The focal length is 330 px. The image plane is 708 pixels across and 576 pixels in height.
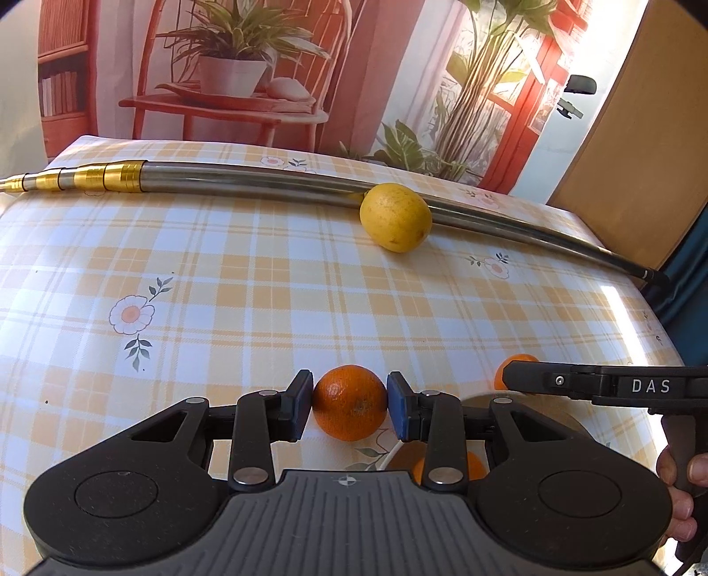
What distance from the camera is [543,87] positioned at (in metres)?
0.543

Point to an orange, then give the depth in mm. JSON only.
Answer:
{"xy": [350, 402], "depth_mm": 131}

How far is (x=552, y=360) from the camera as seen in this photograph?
24.6cm

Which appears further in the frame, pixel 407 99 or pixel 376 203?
pixel 407 99

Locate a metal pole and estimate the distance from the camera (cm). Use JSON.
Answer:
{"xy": [266, 177], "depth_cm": 26.9}

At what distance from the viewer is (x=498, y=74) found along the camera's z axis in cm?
53.1

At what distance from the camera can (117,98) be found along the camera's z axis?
1.581 ft

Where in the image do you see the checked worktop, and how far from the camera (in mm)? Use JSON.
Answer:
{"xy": [266, 275], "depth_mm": 226}

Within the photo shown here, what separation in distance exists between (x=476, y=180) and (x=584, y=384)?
27.96 inches

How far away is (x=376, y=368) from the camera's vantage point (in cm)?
19.9

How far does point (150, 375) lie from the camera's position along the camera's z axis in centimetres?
15.5

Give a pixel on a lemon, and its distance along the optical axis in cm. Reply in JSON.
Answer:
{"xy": [395, 217], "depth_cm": 24.6}

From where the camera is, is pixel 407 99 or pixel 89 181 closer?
pixel 89 181

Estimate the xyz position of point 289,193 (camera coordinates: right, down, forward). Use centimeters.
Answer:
(-5.1, -9.3, 28.0)

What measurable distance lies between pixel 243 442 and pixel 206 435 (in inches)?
0.74

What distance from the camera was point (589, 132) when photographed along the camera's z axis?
1.606 feet

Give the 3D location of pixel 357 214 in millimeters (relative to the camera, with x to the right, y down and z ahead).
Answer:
(9, -80, 305)

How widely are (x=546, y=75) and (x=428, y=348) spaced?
0.731 metres

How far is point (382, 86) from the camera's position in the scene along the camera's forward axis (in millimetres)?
571

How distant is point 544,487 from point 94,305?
0.237 m

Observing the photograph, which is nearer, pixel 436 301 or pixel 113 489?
pixel 113 489
